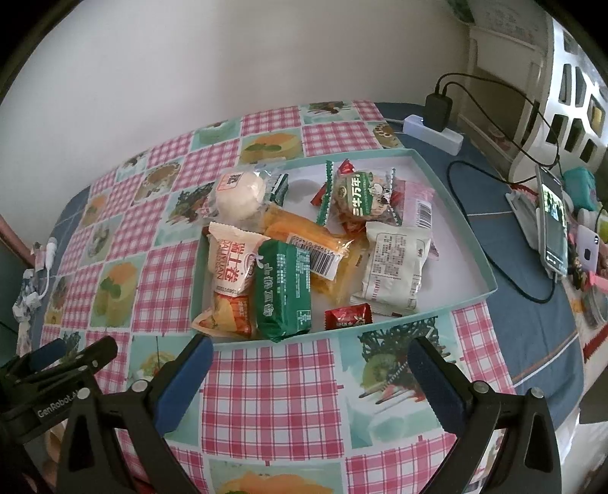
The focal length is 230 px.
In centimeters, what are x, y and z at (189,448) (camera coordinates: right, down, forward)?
(-11.1, 16.9, 14.8)

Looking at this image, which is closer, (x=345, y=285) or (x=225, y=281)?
(x=225, y=281)

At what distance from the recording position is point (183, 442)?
152mm

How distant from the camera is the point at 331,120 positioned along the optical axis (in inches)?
15.78

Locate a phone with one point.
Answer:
(553, 224)

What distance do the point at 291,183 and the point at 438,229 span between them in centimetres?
20.4

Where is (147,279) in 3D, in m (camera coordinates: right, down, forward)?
(-0.220, 0.015, 0.265)

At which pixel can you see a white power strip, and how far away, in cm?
[433, 133], 32.7 cm

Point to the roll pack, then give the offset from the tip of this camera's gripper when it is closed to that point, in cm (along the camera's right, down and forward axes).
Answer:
(232, 274), offset (-6.1, -3.1, 4.9)

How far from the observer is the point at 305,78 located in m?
0.402

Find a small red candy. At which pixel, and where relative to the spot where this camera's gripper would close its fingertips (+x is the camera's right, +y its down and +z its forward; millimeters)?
(348, 317), offset (33, 5, 62)

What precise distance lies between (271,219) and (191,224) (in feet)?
0.525

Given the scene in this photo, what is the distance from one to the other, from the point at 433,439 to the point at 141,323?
33.6 cm

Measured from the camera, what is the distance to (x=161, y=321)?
23.2cm

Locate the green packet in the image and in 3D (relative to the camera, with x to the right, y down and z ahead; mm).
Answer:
(283, 293), at (-17, 18, 168)

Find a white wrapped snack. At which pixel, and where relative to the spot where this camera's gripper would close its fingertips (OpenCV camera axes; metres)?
[395,266], offset (0.077, -0.038, 0.068)

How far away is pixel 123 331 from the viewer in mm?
229

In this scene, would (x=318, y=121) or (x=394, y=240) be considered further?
(x=318, y=121)

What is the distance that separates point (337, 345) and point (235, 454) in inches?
5.41

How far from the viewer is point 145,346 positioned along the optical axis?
8.50 inches

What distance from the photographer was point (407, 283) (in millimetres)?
191

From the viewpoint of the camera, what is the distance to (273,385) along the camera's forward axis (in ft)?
0.608

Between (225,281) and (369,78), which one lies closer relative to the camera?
(225,281)
